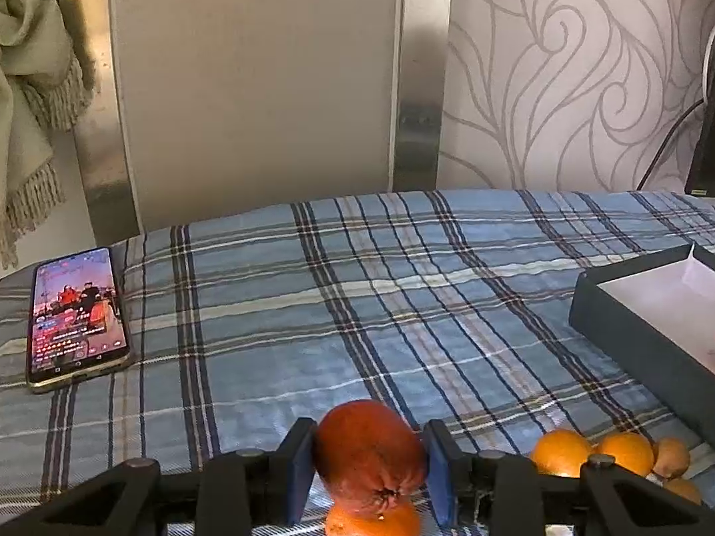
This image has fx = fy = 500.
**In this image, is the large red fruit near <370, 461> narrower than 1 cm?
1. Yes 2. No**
2.

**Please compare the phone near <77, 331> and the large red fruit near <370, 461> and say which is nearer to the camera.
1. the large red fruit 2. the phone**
1.

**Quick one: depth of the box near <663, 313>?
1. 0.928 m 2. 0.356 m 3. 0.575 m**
2.

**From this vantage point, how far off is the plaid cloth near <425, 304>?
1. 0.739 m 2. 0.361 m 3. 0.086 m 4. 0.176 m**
2.

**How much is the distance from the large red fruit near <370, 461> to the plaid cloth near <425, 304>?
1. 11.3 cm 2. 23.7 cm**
2.

